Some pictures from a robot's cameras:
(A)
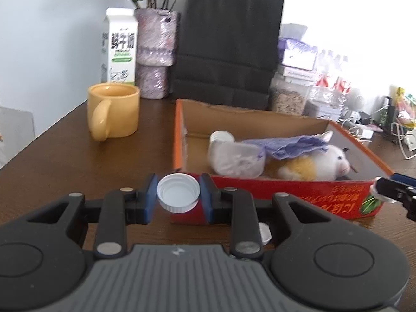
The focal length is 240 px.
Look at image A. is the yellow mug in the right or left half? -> left
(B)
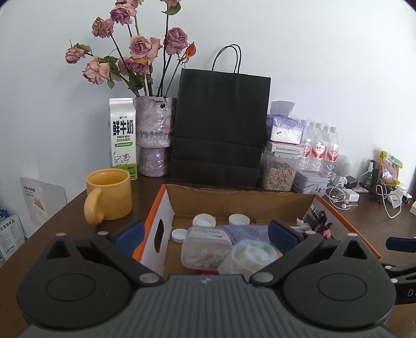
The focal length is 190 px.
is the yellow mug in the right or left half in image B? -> left
